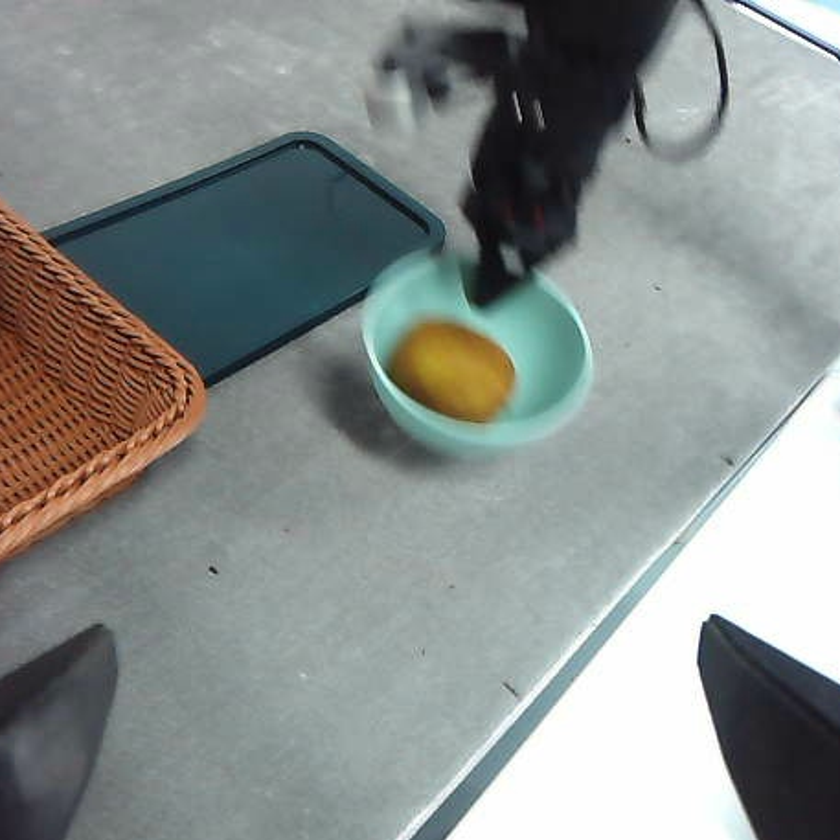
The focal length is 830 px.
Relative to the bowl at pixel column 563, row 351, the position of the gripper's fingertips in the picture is lower.
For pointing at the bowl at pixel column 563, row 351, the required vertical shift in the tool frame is down.
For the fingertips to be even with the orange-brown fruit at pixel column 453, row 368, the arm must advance 34 cm.
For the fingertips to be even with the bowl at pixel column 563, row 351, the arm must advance 36 cm.
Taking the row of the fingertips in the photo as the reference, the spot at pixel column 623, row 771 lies below it.
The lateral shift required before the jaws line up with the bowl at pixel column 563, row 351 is 9 cm to the right.
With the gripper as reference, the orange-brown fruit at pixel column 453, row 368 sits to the right.
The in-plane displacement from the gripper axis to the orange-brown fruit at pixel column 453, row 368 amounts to 2 cm to the right and 5 cm down.
